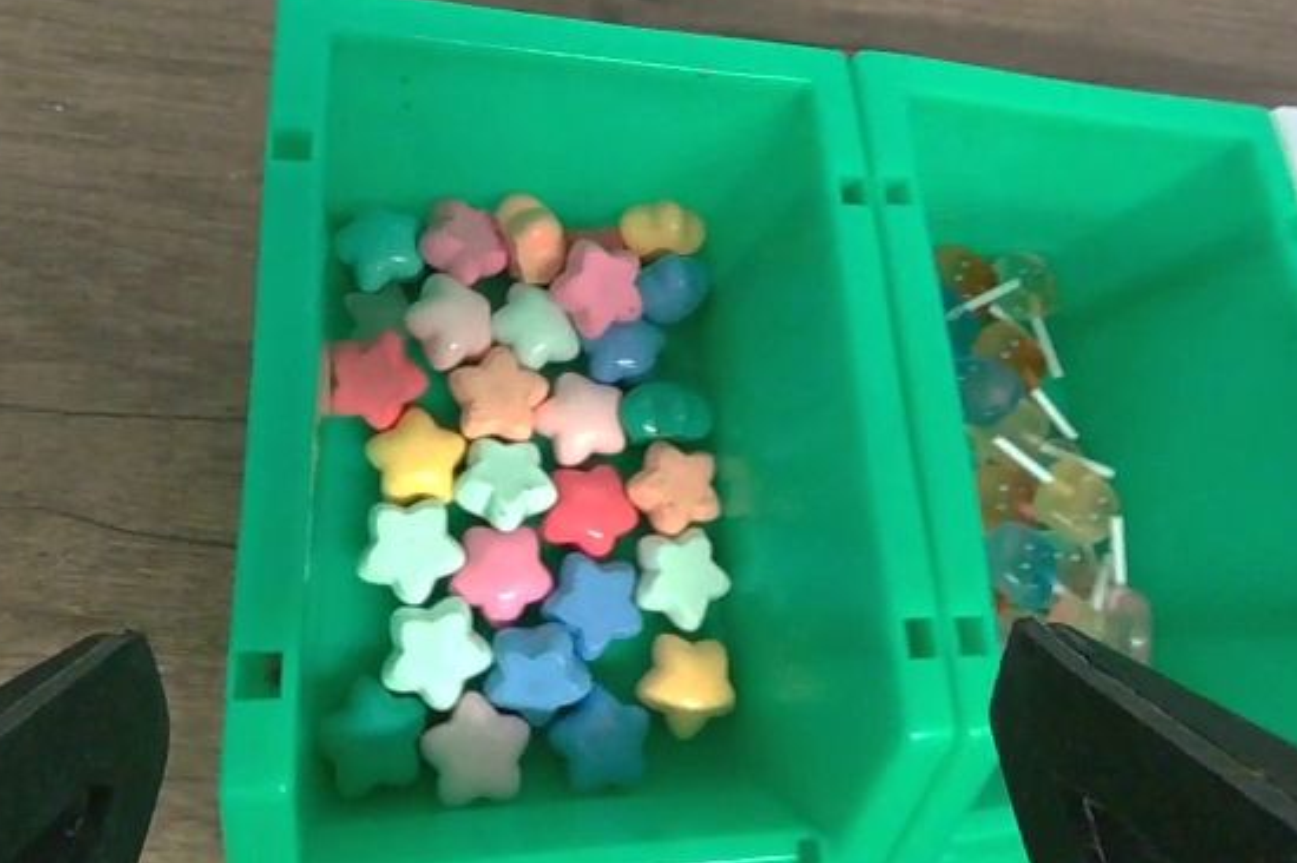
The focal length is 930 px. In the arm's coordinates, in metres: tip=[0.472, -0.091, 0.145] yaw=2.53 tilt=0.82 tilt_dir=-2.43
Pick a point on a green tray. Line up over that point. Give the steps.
Green tray: pixel (411, 104)
Where the gripper would land: (445, 689)
Gap right in the picture ≈ -0.017 m
Gap up in the picture ≈ 0.117 m
Picture right, in the arm's axes = (cos(yaw), sin(yaw)) = (cos(2.53), sin(2.53)) = (-0.819, 0.574)
Picture up, in the arm's axes = (-sin(yaw), cos(yaw)) = (-0.574, -0.819)
Move = gap right * picture right + gap up * picture up = -0.017 * (-0.819, 0.574) + 0.117 * (-0.574, -0.819) = (-0.053, -0.106) m
Target = tip + move = (0.472, -0.091) + (-0.053, -0.106) = (0.419, -0.197) m
Length of the move = sqrt((-0.053)^2 + (-0.106)^2) = 0.119 m
Lined up to begin with (within 0.02 m)? 0.119 >= 0.02, so no
